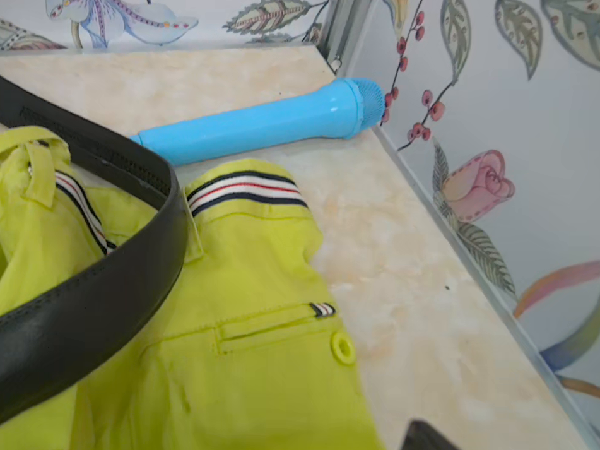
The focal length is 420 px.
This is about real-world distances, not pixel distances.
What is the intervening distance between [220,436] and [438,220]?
25.0 centimetres

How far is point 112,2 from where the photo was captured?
419 millimetres

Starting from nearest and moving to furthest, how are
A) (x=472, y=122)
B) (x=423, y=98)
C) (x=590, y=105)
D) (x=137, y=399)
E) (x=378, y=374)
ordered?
(x=137, y=399)
(x=378, y=374)
(x=590, y=105)
(x=472, y=122)
(x=423, y=98)

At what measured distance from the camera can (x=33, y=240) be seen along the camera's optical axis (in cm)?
15.5

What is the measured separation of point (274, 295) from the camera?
231mm

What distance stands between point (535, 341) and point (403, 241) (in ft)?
0.424

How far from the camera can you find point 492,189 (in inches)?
15.87

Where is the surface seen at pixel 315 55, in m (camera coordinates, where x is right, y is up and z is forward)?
(0.011, 0.180, 0.496)

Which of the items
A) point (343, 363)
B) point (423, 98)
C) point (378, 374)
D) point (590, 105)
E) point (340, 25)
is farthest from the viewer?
point (340, 25)

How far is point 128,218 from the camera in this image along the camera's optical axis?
0.284 metres

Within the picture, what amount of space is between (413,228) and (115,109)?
0.270 m

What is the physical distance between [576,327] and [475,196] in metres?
0.115

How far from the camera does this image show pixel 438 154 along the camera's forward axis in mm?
450

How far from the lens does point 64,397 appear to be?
0.142 m

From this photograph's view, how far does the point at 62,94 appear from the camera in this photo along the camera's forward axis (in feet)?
1.155

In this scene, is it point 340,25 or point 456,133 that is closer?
point 456,133

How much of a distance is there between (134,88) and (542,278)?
0.371 metres

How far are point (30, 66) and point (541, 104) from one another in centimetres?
43.9

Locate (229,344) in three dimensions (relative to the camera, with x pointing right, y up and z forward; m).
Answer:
(-0.036, -0.054, 0.206)

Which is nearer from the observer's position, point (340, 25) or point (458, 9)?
point (458, 9)

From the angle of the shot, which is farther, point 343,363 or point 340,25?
point 340,25

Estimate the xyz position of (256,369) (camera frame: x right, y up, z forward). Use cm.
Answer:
(-2.3, -6.4, 20.5)

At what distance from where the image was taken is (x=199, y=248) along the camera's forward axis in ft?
0.769
